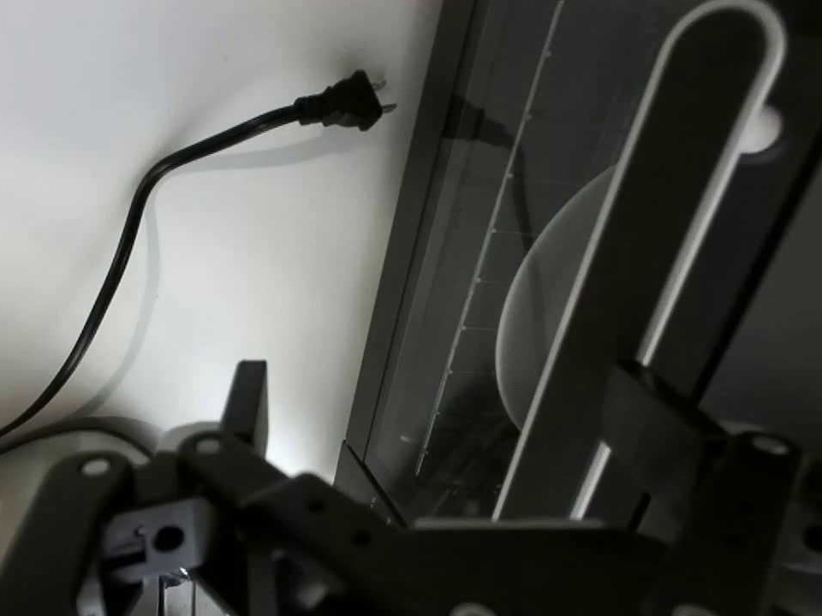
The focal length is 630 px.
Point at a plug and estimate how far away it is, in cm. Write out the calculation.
Position in the image: (344, 105)
Edges: (333, 84), (353, 127)
Size in pixels = √((353 − 333)² + (127 − 84)²) = 47 px
Real size ≈ 2.1 cm
Depth = focal length × real size ÷ size in pixels = 630 × 2.1 ÷ 47 = 28.1 cm
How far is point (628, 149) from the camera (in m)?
0.152
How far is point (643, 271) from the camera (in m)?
0.155
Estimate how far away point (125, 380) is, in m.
0.358
